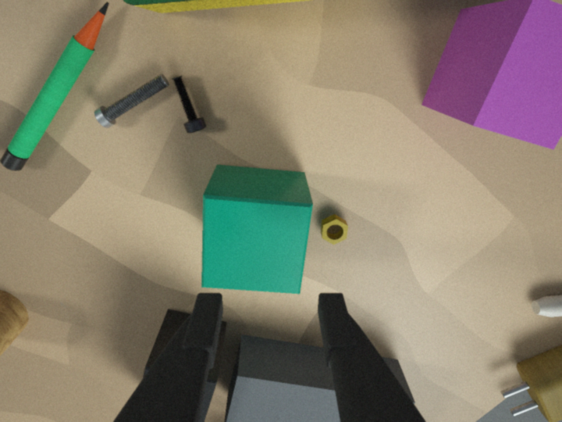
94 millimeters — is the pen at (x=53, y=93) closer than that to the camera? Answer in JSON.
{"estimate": false}
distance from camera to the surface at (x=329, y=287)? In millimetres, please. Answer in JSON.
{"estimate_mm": 217}
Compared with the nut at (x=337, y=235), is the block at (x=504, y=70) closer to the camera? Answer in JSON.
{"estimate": true}
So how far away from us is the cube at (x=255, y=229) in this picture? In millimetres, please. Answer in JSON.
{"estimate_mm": 153}
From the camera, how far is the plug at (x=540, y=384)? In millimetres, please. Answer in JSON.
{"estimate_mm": 223}
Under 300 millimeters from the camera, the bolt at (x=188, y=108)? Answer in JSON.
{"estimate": true}
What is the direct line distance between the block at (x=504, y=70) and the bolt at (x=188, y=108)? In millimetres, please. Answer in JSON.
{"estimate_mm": 123}
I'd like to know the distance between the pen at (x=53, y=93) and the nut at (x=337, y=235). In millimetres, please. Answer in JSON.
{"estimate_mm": 147}
